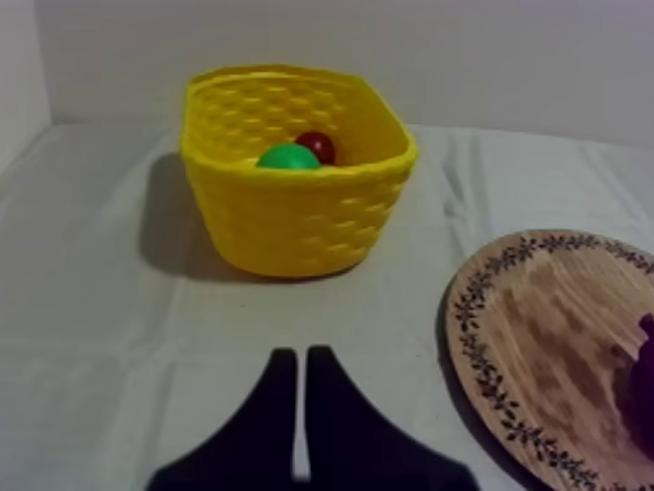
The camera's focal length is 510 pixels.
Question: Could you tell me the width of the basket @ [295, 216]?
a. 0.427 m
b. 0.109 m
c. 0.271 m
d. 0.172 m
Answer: d

